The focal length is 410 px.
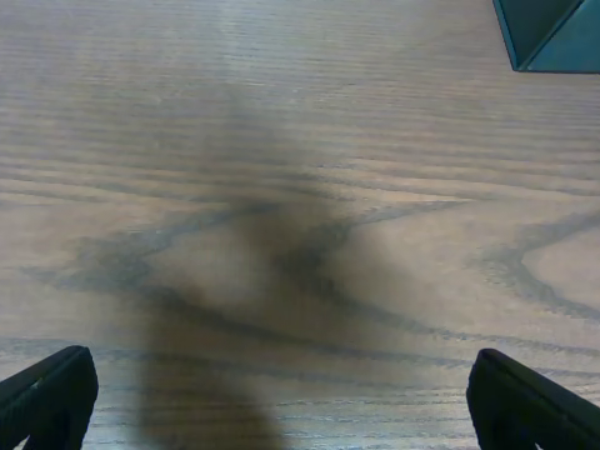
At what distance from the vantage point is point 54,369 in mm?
78

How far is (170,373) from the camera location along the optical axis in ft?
0.593

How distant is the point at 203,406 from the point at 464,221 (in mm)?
163

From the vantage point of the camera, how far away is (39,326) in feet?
0.593

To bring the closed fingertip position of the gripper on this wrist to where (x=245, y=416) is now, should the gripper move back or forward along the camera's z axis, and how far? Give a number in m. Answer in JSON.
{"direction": "forward", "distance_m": 0.083}

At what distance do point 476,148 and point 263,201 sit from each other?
132 millimetres

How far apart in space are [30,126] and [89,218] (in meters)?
0.067

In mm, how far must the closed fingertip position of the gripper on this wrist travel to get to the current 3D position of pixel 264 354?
98

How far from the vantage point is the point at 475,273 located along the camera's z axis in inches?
8.50

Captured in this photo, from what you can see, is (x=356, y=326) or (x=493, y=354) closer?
(x=493, y=354)

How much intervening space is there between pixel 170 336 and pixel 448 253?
0.481 feet

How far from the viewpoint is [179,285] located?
0.195m

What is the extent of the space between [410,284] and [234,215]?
97 mm

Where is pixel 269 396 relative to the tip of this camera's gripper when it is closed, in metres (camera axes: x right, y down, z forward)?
(-0.008, 0.044, 0.087)

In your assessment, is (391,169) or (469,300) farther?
(391,169)

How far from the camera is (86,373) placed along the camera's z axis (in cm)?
9.1

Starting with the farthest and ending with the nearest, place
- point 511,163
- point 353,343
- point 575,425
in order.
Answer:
point 511,163 > point 353,343 > point 575,425

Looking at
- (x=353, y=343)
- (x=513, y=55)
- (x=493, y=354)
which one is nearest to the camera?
(x=493, y=354)

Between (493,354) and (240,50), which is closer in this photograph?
(493,354)

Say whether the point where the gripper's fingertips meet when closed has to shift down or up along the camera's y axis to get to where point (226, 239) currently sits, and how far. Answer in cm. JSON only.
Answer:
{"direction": "up", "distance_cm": 2.6}

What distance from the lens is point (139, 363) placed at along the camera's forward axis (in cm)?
18.1

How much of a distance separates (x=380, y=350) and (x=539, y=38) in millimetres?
208

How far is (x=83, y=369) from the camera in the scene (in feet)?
0.292

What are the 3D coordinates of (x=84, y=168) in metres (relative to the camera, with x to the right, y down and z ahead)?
(-0.116, -0.031, 0.211)

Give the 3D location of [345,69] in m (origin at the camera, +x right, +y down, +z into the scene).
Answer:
(0.028, -0.097, 0.255)

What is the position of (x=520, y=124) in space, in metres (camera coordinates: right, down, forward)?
(0.135, -0.062, 0.255)

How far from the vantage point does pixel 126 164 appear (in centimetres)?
21.5
